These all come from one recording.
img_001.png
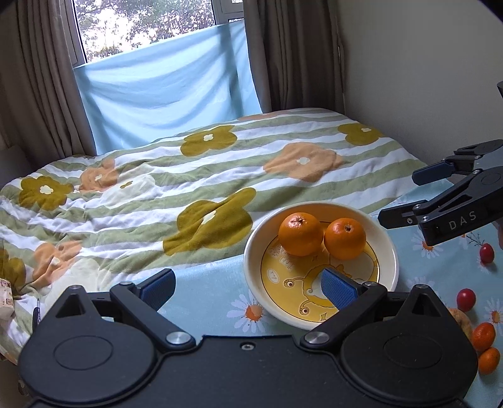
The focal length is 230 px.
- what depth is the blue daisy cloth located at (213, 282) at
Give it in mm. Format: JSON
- {"value_mm": 313}
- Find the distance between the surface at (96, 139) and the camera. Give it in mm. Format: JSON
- {"value_mm": 1291}
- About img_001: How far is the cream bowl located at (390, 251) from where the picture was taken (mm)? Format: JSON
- {"value_mm": 266}
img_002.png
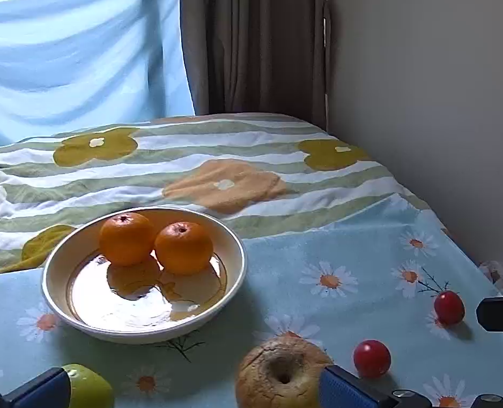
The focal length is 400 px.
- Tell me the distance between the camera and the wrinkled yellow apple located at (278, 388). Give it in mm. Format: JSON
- {"value_mm": 229}
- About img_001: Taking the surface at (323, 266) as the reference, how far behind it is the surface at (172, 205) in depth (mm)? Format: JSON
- {"value_mm": 471}
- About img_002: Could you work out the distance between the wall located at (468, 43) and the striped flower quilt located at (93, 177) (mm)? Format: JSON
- {"value_mm": 1054}
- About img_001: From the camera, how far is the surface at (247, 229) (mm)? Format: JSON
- {"value_mm": 620}
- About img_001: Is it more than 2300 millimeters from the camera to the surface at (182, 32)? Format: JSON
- {"value": false}
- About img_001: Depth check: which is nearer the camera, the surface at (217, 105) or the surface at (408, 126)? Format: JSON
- {"value": "surface at (408, 126)"}
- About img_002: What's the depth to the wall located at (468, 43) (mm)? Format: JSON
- {"value_mm": 872}
